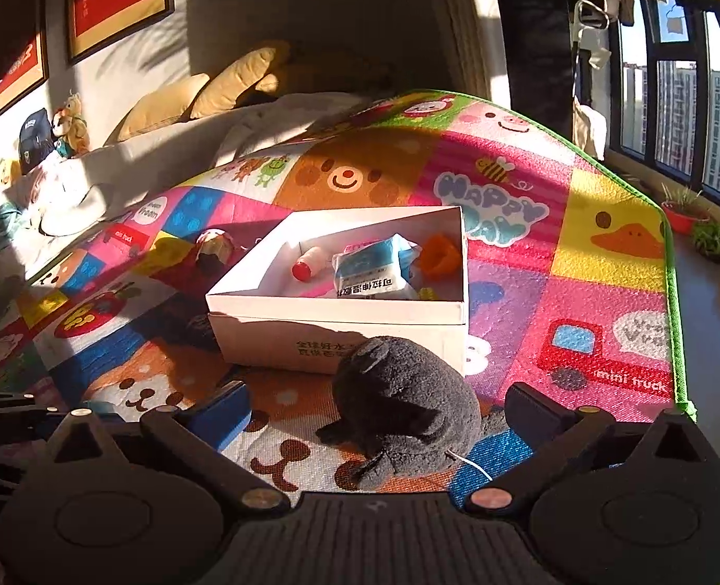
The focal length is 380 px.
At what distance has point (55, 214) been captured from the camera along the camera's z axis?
3.890 feet

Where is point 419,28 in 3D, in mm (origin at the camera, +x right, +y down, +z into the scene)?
(189, -877, 1068)

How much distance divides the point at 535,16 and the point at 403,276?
3.297 ft

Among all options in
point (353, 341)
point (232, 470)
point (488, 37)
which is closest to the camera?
point (232, 470)

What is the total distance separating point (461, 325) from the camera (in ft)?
0.813

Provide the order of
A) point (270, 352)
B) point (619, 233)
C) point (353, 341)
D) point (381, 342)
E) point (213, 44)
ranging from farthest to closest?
1. point (213, 44)
2. point (619, 233)
3. point (270, 352)
4. point (353, 341)
5. point (381, 342)

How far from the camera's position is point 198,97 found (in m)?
1.152

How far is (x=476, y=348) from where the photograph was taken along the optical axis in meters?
0.304

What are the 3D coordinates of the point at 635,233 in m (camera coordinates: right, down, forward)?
(0.330, -0.072, 0.381)

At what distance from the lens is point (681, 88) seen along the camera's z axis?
5.710 feet

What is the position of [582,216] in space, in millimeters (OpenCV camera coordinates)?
(277, -95, 424)

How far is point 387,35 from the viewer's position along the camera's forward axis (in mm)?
1107

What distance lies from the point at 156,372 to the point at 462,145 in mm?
472

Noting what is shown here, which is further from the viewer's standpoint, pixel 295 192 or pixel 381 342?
pixel 295 192

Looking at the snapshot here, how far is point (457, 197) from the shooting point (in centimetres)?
47.5

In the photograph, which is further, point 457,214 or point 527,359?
point 457,214

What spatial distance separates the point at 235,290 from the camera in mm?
329

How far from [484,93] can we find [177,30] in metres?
1.282

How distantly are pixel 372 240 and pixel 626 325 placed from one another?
284 mm

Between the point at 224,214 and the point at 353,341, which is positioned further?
the point at 224,214

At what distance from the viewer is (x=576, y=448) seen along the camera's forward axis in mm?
67

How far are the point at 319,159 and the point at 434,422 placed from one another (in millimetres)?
479

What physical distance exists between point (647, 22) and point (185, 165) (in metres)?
3.303
